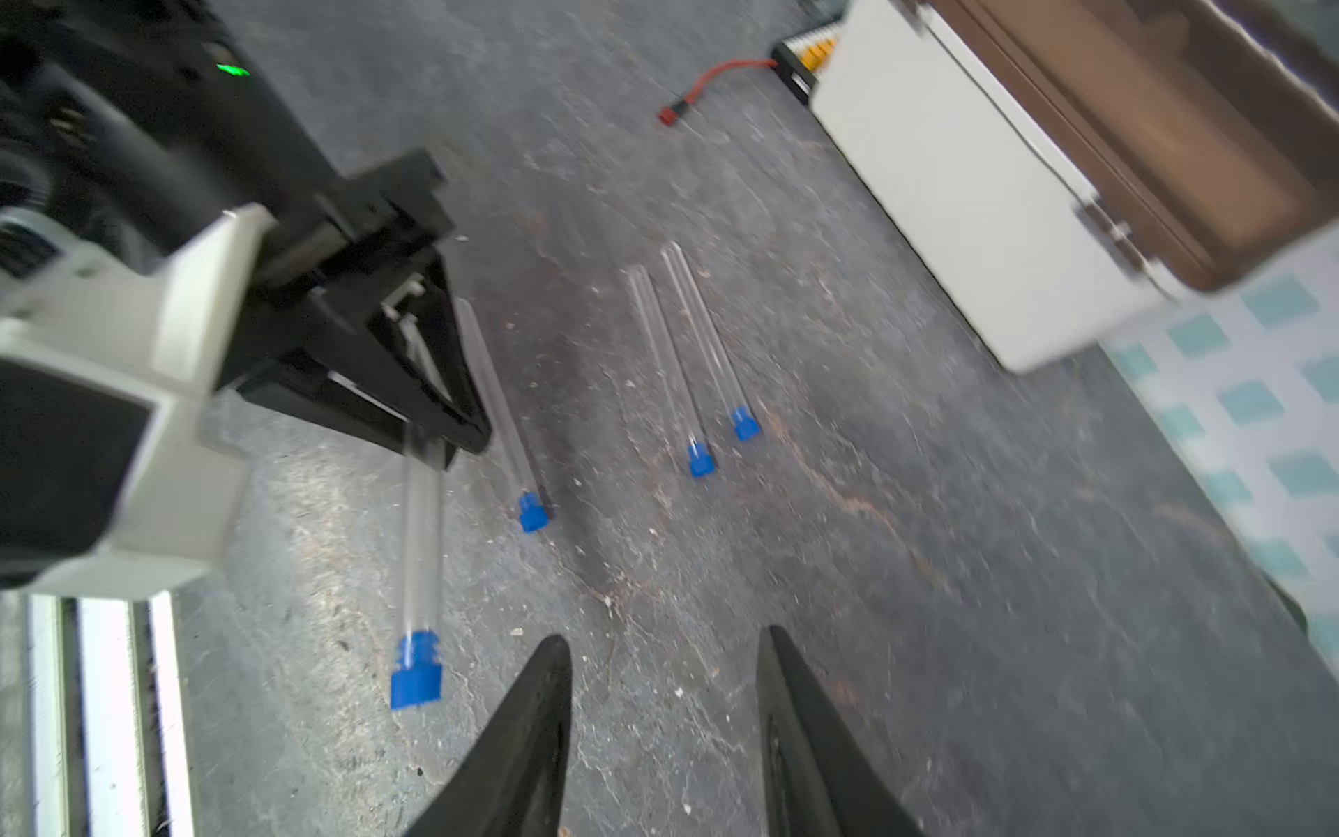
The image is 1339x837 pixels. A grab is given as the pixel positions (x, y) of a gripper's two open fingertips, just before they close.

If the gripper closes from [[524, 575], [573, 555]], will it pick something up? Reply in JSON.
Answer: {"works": false, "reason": "misses"}

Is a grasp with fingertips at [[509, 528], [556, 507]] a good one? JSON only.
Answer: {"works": true}

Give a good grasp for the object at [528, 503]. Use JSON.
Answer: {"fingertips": [[494, 519], [569, 507]]}

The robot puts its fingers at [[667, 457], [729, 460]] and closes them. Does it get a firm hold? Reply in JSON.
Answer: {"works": true}

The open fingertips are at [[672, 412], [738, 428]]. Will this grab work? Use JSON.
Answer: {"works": false, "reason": "slips"}

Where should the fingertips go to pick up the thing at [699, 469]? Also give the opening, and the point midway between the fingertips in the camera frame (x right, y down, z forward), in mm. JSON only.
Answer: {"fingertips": [[670, 451], [722, 446]], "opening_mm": 38, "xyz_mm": [27, 28, 329]}

